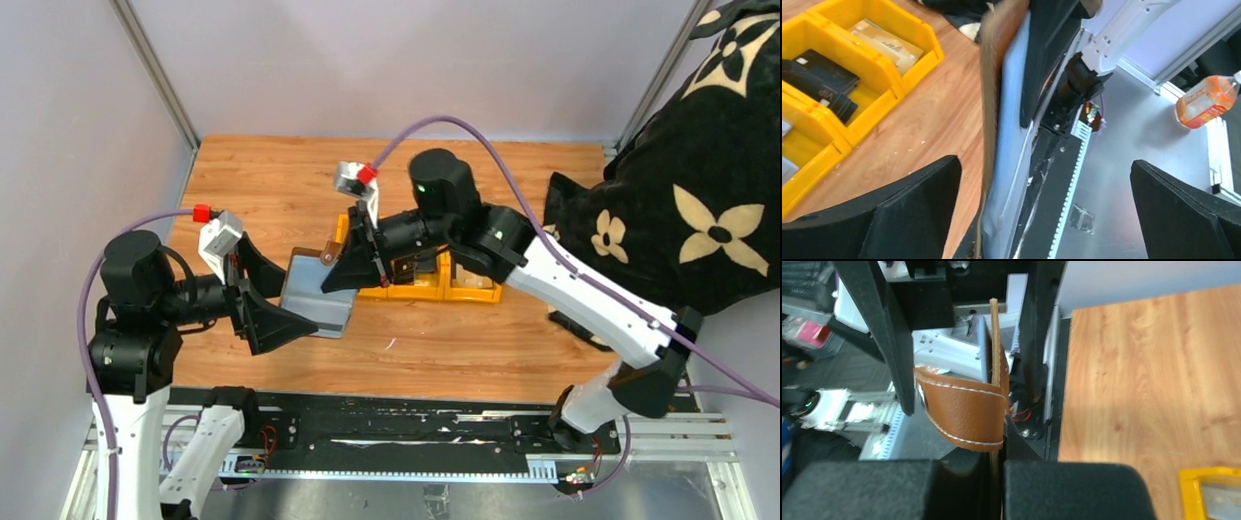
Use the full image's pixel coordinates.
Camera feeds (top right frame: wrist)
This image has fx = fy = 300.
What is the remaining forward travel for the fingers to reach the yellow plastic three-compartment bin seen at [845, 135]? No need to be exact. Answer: The remaining forward travel before the fingers are even with the yellow plastic three-compartment bin seen at [845, 135] is 17 cm.
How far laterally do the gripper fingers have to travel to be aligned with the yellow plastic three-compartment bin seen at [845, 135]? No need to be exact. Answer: The TCP must translate sideways to align with the yellow plastic three-compartment bin seen at [845, 135], by 28 cm to the left.
